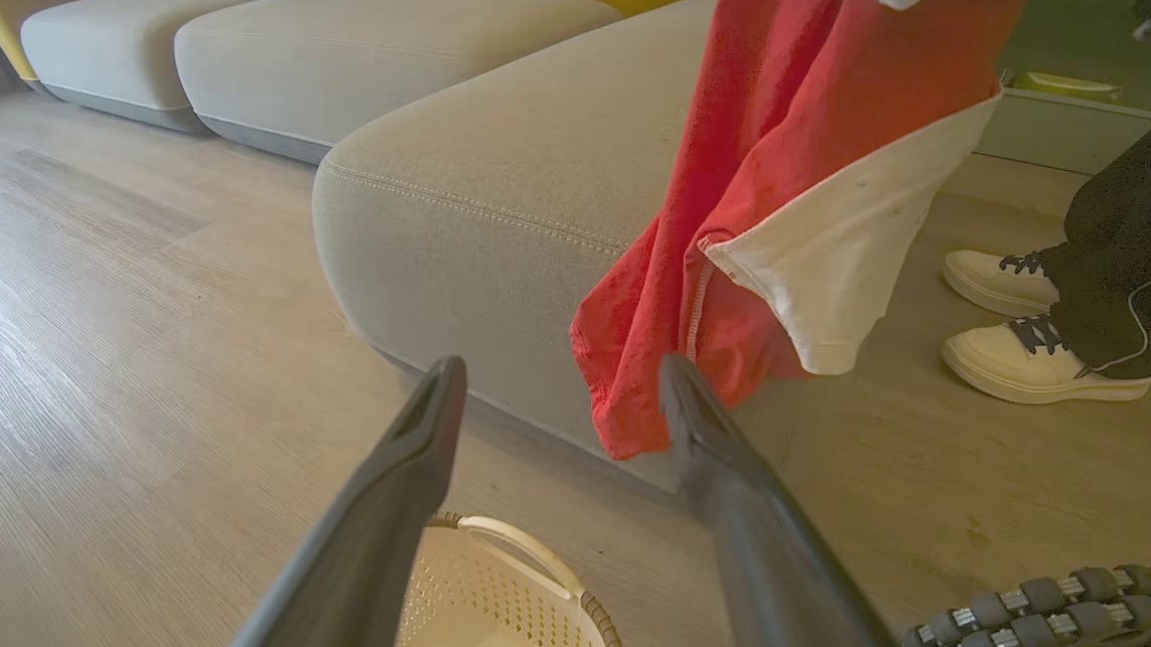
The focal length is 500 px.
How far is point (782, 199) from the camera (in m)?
0.227
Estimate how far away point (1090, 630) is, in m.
0.285
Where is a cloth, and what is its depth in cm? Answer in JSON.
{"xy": [837, 72], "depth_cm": 20.2}
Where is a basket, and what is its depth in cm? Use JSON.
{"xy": [501, 616], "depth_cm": 45.8}
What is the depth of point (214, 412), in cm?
67.8
